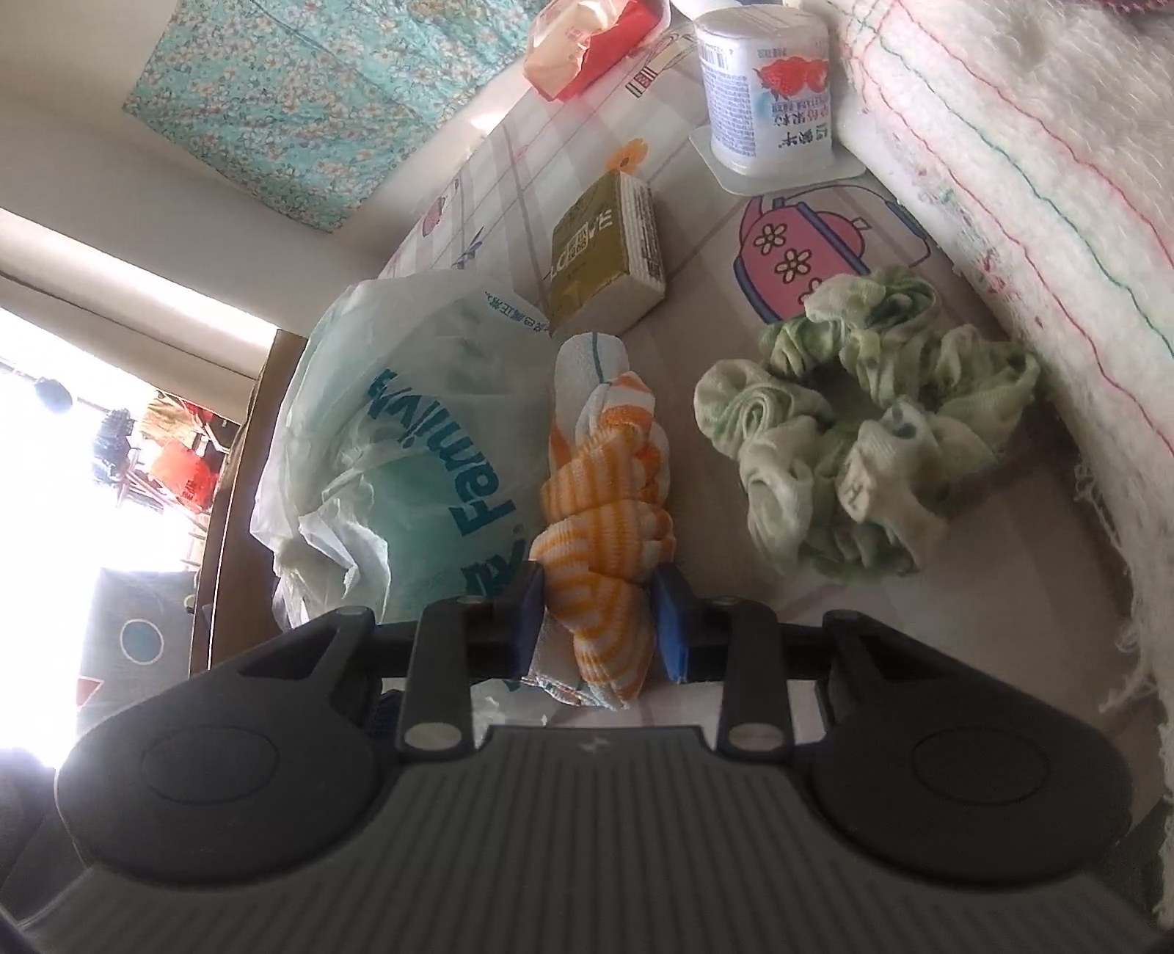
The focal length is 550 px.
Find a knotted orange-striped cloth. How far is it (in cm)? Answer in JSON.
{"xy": [609, 531], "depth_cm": 13.3}
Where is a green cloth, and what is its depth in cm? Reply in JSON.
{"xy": [845, 498], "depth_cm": 10.3}
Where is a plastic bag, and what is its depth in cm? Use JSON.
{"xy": [405, 468], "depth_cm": 19.3}
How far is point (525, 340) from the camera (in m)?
0.259
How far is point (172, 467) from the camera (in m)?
1.904
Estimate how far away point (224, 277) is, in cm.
147.2
